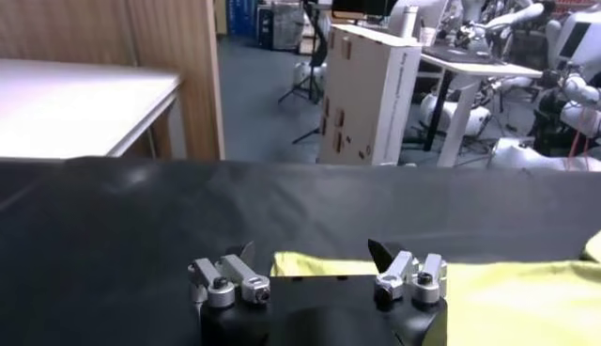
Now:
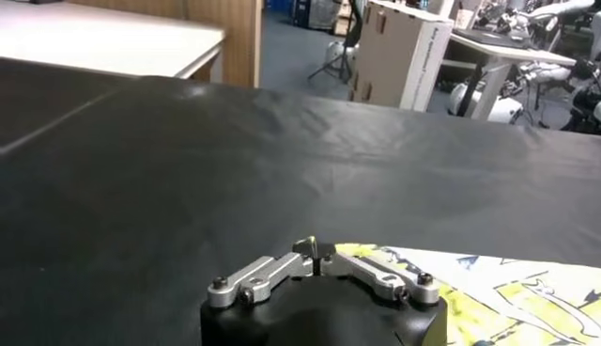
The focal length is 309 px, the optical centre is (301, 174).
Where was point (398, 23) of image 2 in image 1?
[365, 48]
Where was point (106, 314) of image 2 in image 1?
out of view
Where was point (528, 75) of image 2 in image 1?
[493, 84]
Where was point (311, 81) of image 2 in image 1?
[281, 104]
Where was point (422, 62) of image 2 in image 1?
[394, 88]
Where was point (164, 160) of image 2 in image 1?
[76, 321]
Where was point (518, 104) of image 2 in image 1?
[486, 111]
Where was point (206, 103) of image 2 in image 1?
[147, 196]
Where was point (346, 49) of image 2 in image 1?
[314, 69]
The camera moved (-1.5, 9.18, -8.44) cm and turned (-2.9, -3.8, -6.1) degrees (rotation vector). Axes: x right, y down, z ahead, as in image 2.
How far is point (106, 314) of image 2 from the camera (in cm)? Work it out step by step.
In image 1: out of view, so can't triangulate
Depth by eye ≈ 18.0 cm
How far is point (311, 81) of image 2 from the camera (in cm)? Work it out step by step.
In image 1: (281, 104)
Lens distortion: small
Corrected for the turn = (281, 104) rotated by (2.9, 3.8, 6.1) degrees = (310, 87)
Shift in y = 87 − 81 = 6 px, too small to triangulate
Depth by eye ≈ 322.7 cm
